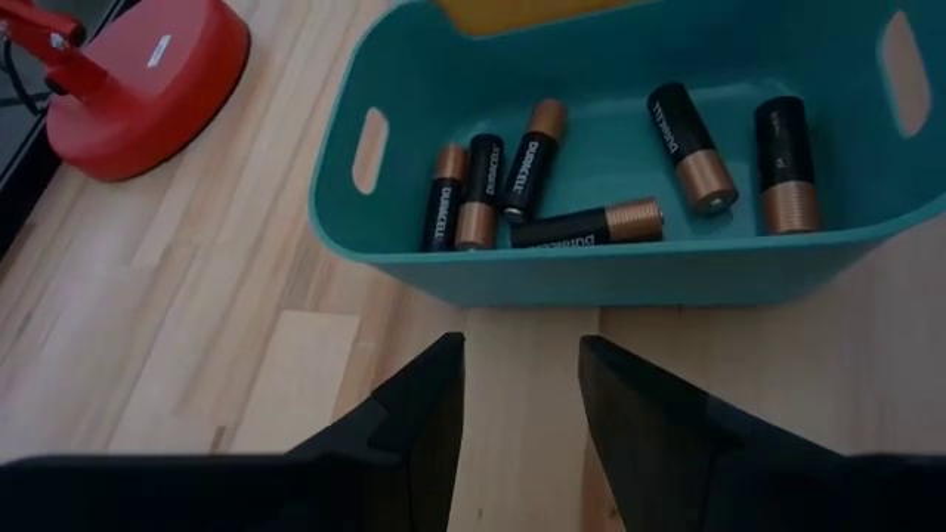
[request] Sideways, where's the teal bin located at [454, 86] compared to the fingertips?
[reply] left by 0.019 meters
[request] How deep is the copper-ended battery located at [787, 164] relative to the fingertips, in the gripper's pointing direction?
[reply] 0.051 meters
[request] Is the copper-ended battery located at [787, 164] located at the right of the gripper, in this picture? True or false?
[reply] true
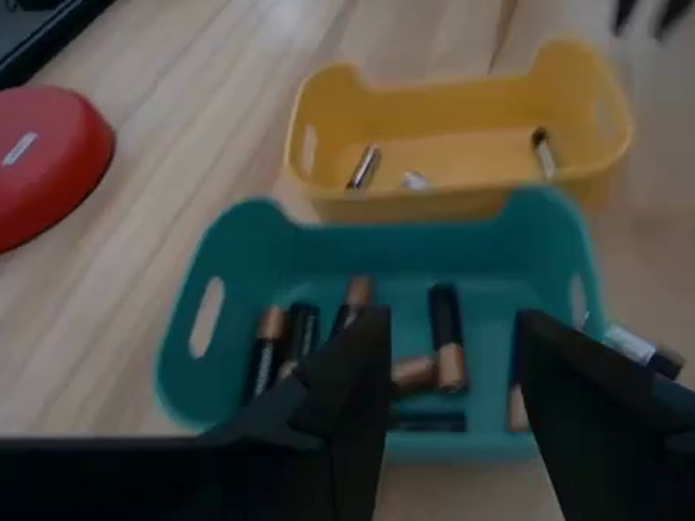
[request] Sideways, where's the teal bin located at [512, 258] compared to the fingertips?
[reply] right by 0.040 meters
[request] How deep is the yellow tray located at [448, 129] relative to the fingertips, in the gripper's pointing direction?
[reply] 0.209 meters
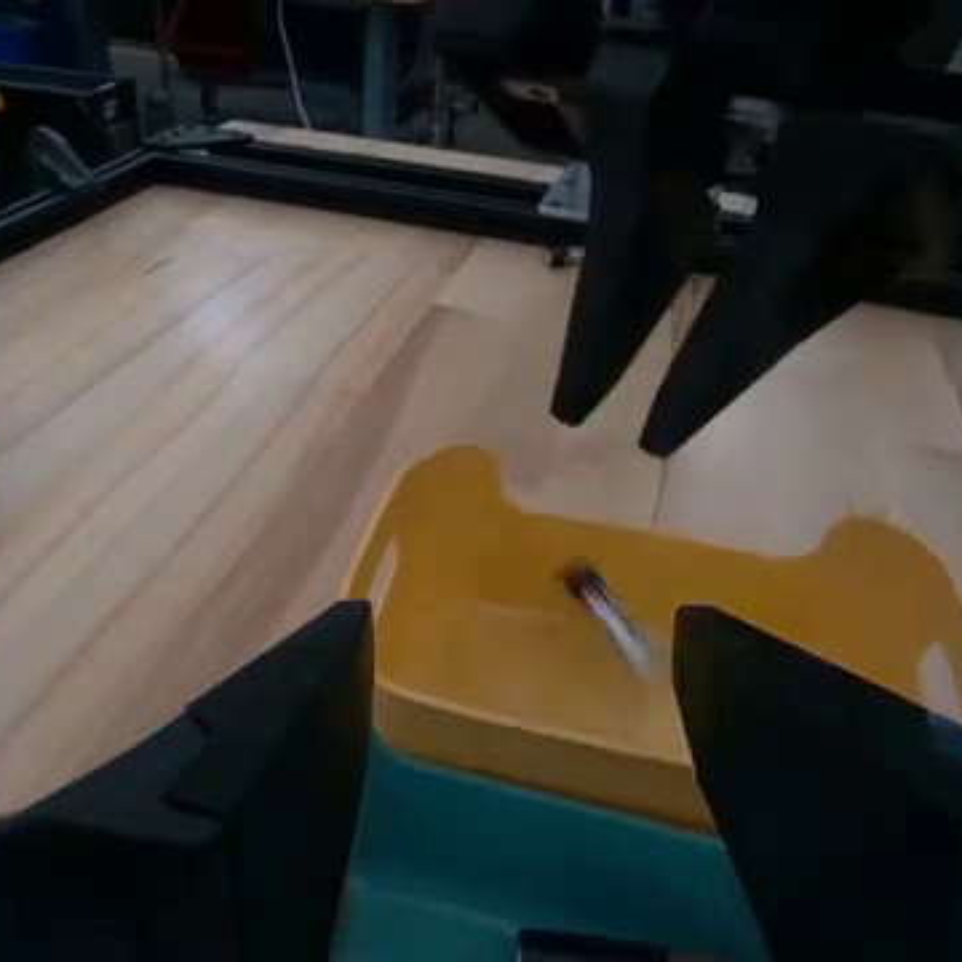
[request] How deep is the yellow tray located at [493, 669] relative to the fingertips, in the gripper's pointing direction?
[reply] 0.135 meters
